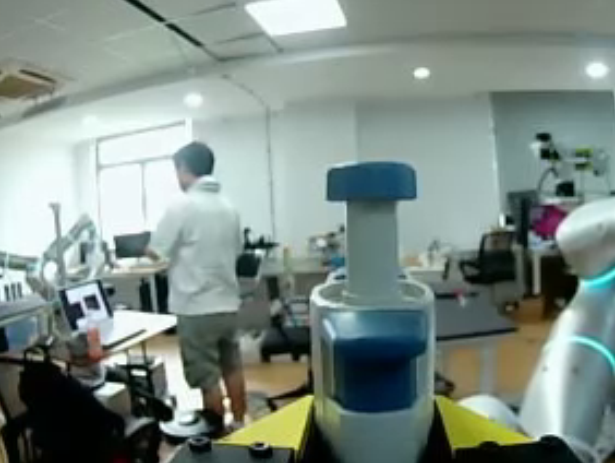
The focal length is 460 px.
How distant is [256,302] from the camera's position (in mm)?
3911

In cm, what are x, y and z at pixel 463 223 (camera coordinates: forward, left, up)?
(501.7, -175.0, 8.4)

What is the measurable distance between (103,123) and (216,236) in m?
3.858

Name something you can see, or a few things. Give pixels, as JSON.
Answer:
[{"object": "pipette", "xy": [371, 381]}]

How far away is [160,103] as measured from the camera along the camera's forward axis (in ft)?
15.267

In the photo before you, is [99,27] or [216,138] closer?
[99,27]

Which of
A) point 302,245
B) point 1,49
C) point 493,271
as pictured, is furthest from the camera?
point 302,245

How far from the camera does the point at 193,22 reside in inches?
117.00

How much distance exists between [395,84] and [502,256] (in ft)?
6.881

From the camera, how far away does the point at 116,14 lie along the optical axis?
262.0cm

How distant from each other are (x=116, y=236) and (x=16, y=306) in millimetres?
3069

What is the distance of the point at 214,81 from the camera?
4.134 metres

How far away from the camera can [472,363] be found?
3301 millimetres

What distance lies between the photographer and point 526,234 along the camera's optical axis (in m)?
4.628

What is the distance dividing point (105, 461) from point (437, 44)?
3.554 meters

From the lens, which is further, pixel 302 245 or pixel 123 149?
pixel 123 149

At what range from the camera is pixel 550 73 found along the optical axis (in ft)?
13.268

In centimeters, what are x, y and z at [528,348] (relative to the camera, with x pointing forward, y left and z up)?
(344.3, -181.0, -98.4)
